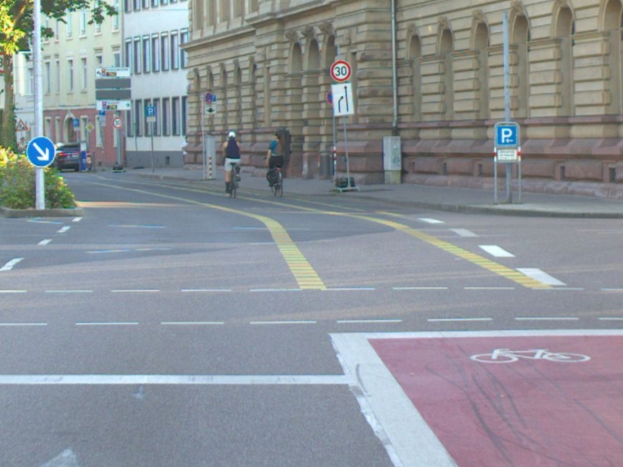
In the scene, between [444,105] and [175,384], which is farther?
[444,105]

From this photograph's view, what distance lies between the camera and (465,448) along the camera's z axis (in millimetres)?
11598

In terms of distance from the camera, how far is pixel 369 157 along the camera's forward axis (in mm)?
71323

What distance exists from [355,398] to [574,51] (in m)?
42.1

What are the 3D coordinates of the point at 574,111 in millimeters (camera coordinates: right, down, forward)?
(6109, -2801, 55205)

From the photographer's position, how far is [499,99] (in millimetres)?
61861

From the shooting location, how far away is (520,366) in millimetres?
15561

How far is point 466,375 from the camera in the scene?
14989mm

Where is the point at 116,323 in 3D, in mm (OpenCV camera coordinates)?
(-1558, 713, 18917)

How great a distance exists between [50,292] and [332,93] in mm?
57231

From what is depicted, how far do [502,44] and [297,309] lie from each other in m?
42.0

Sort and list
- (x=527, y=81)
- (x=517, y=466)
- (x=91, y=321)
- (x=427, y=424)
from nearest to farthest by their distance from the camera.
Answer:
(x=517, y=466)
(x=427, y=424)
(x=91, y=321)
(x=527, y=81)

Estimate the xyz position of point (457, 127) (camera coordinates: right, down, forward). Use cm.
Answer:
(401, -288, 6530)

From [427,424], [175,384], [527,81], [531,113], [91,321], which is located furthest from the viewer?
[531,113]

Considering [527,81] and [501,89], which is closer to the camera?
[527,81]

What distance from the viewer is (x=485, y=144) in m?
62.1

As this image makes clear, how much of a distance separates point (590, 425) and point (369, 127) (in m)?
59.5

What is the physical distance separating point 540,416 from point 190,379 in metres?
2.70

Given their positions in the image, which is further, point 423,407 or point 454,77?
point 454,77

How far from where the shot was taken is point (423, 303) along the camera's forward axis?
2103 centimetres

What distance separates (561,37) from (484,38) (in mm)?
6811

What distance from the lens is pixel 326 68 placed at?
79.4m

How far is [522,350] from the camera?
16577 millimetres
